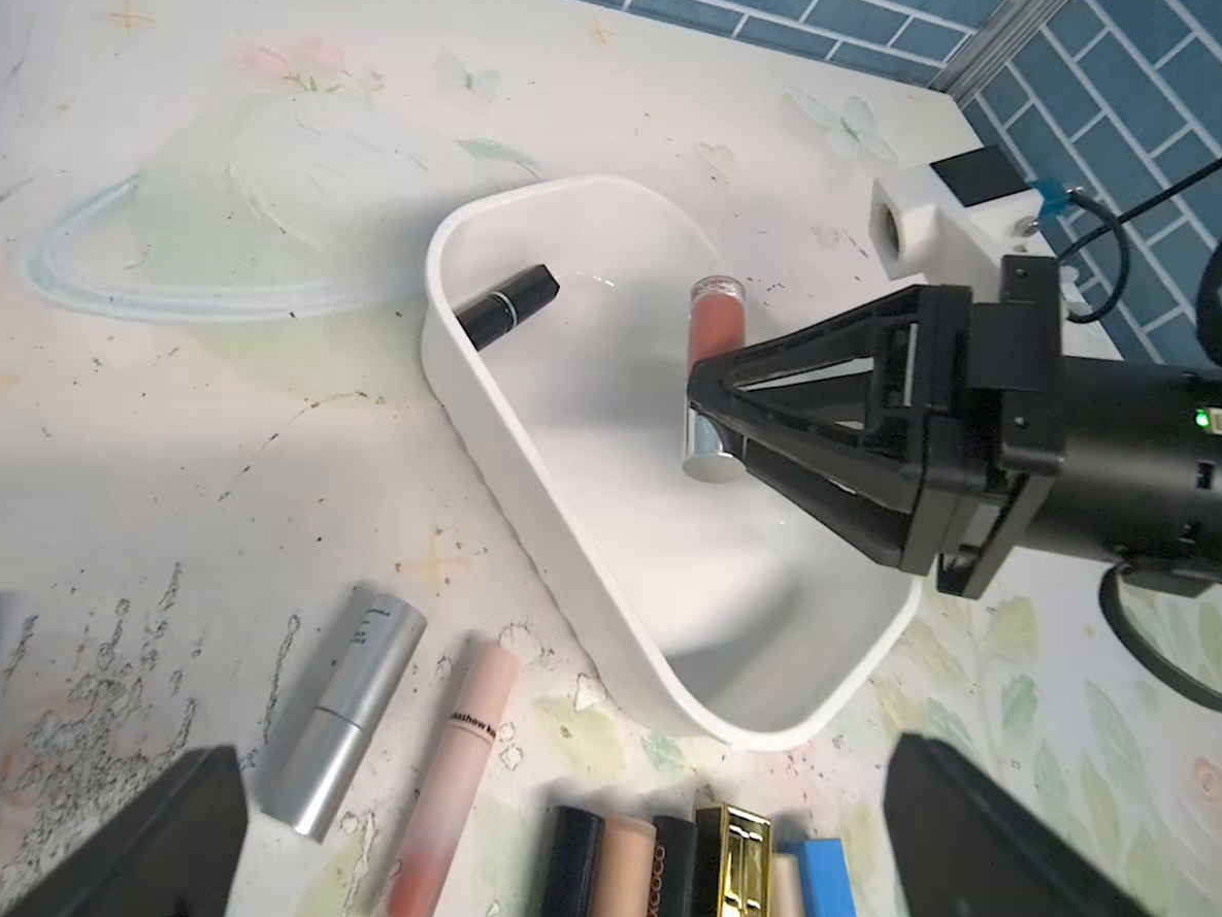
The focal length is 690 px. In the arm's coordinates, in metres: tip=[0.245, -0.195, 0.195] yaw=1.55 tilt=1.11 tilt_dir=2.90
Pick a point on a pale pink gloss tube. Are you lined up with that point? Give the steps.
Pale pink gloss tube: pixel (443, 805)
Spot straight below the gripper: (338, 824)
Offset right in the image ≈ 0.034 m
Offset up in the image ≈ 0.006 m
Image right, in the arm's axes = (cos(yaw), sin(yaw)) = (cos(1.55), sin(1.55)) = (0.021, 1.000)
Image up, in the arm's axes = (-sin(yaw), cos(yaw)) = (-1.000, 0.021)
Move = offset right × image right + offset up × image up = 0.034 × (0.021, 1.000) + 0.006 × (-1.000, 0.021) = (-0.005, 0.034) m
Target = tip + move = (0.245, -0.195) + (-0.005, 0.034) = (0.240, -0.161) m
Length of the move = √((-0.005)² + 0.034²) = 0.034 m
Lined up (within 0.02 m)? 0.034 ≥ 0.02, so no
